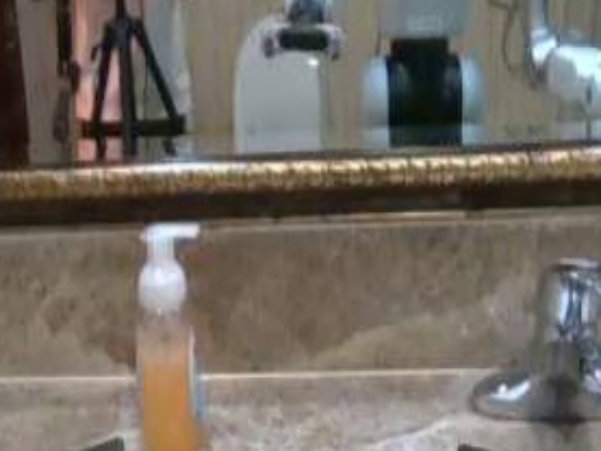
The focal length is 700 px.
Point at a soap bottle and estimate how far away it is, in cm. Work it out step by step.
Location: (168, 371)
Edge pixels: (137, 347), (193, 346)
Apparent span = √((193 - 137)² + (347 - 346)²) = 56 px
Actual span ≈ 4.9 cm
Depth = focal length · actual span / apparent span = 700 · 4.9 / 56 = 61.3 cm
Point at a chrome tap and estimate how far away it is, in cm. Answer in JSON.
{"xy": [573, 382], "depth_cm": 60.5}
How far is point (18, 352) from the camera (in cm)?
75.6
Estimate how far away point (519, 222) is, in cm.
69.6
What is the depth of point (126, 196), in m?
0.71
